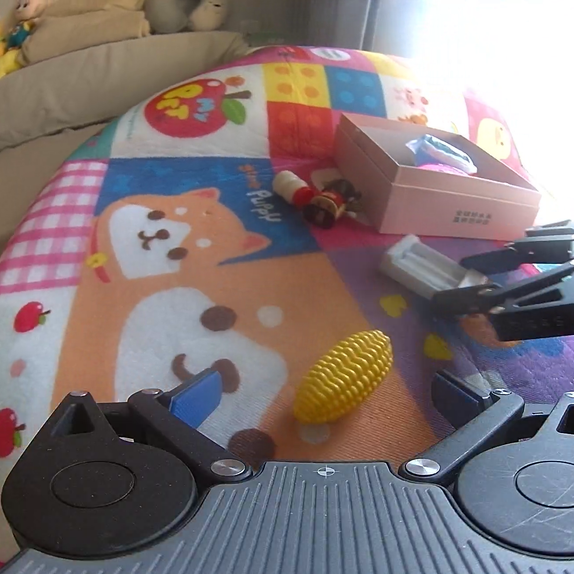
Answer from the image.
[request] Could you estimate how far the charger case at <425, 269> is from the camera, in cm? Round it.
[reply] Estimated at 24 cm.
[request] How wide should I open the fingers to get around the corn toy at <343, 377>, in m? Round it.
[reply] The corn toy at <343, 377>: about 0.03 m.
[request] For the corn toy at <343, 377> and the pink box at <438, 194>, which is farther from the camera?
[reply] That would be the pink box.
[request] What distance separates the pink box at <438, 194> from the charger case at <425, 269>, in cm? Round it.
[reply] Around 9 cm.
